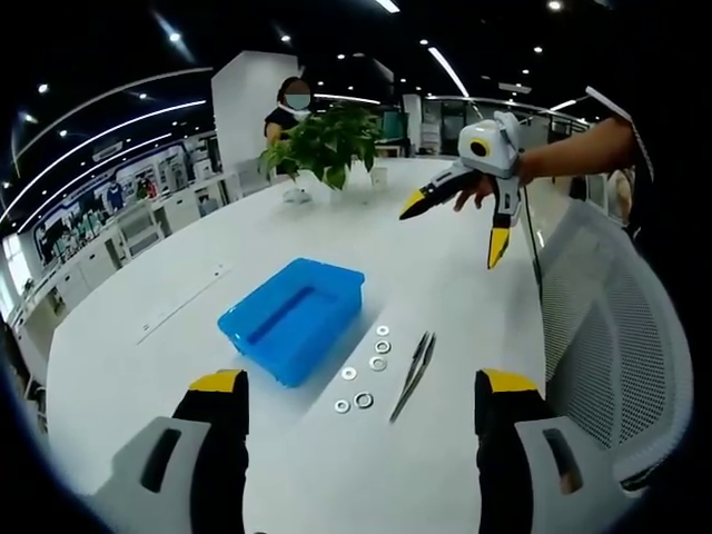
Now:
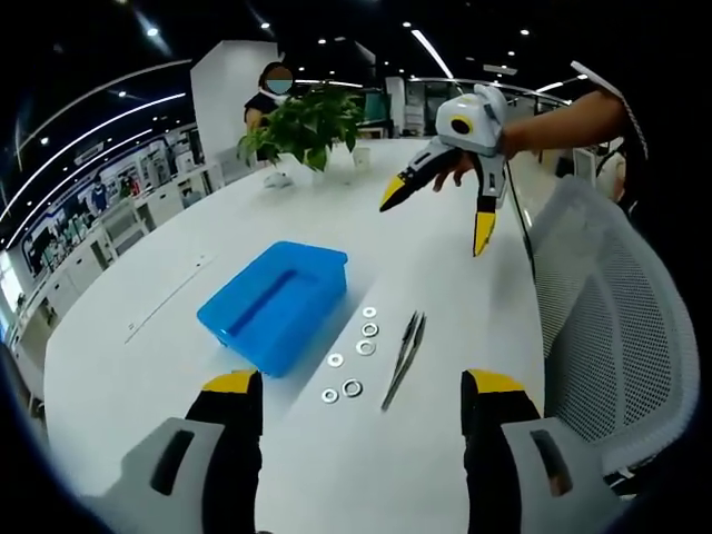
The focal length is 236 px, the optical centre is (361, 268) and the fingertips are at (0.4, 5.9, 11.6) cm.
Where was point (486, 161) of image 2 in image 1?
[503, 183]
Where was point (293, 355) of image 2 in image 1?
[309, 367]
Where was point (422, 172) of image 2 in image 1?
[442, 189]
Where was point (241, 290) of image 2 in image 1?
[262, 302]
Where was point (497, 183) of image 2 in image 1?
[512, 202]
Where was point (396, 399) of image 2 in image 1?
[404, 411]
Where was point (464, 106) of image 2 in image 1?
[482, 130]
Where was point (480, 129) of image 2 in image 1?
[496, 152]
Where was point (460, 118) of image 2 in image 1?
[478, 141]
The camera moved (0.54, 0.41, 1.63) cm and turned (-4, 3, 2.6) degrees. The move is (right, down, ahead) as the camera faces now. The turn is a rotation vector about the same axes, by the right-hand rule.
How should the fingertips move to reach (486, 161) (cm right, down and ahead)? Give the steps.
Match in image 1: (503, 183)
Lens distortion: too large to triangulate
Depth ≈ 23.7 cm
Right of the camera ≈ 15.3 cm
Down from the camera ≈ -13.0 cm
From the fingertips = (right, down, depth) − fingertips = (15.3, -13.0, 23.7) − (0.4, 5.9, 11.6) = (14.9, -18.9, 12.1) cm
If I closed now, would that point be between the fingertips? no
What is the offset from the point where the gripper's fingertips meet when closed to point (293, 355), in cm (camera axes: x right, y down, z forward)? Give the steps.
Match in image 1: (309, 367)
Lens distortion: small
Corrected for the turn = (309, 367) rotated by (4, -3, -2.6) degrees = (302, 352)
Parallax in x = 302 − 293 = 9 px, too small to triangulate
Depth ≈ 22.8 cm
Right of the camera ≈ -7.2 cm
Down from the camera ≈ 9.1 cm
From the fingertips = (right, down, depth) − fingertips = (-7.2, 9.1, 22.8) − (0.4, 5.9, 11.6) = (-7.6, 3.2, 11.2) cm
If I closed now, would that point be between the fingertips? no
